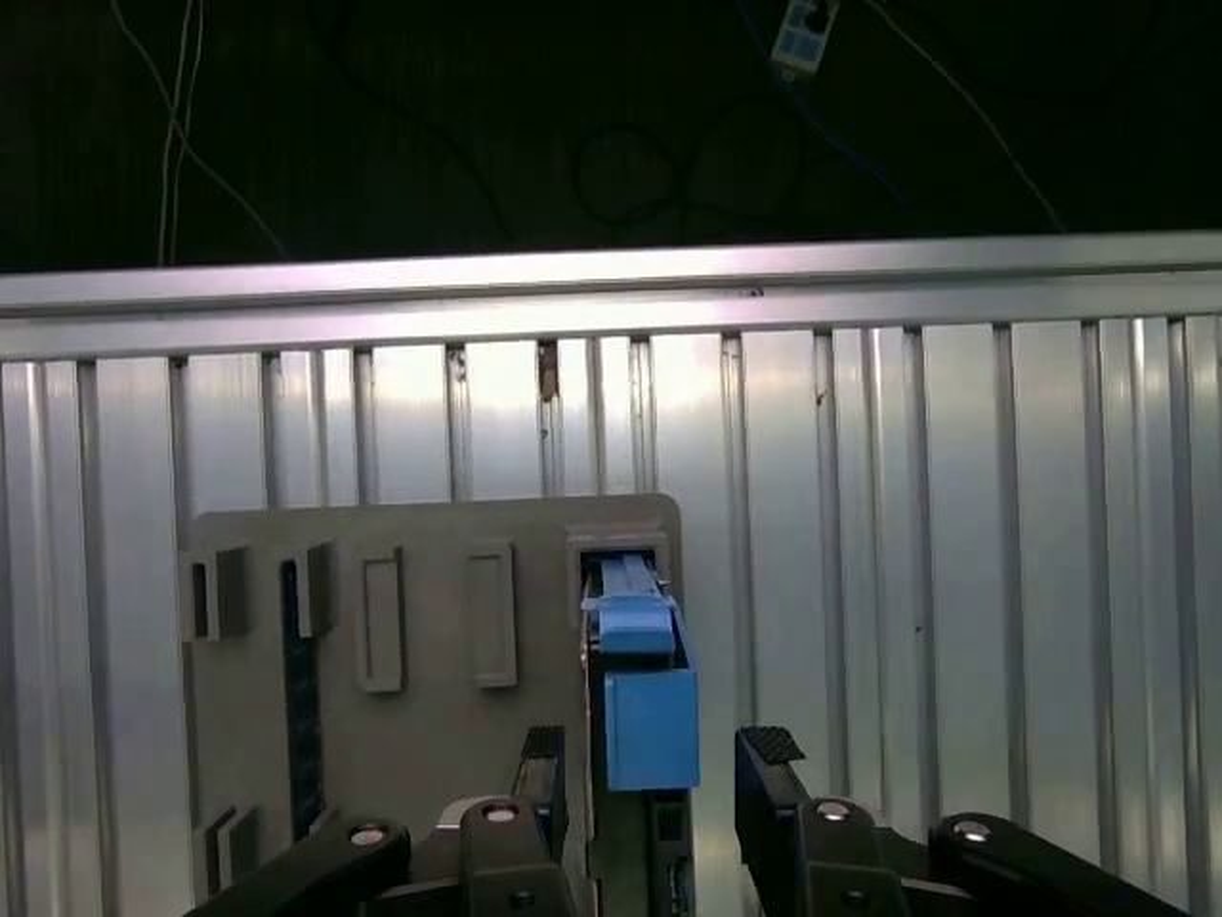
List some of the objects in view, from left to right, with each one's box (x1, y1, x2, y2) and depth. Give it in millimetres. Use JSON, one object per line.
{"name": "gray plastic board", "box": [179, 495, 682, 898], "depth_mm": 309}
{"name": "blue plastic connector", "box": [584, 554, 701, 791], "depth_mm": 168}

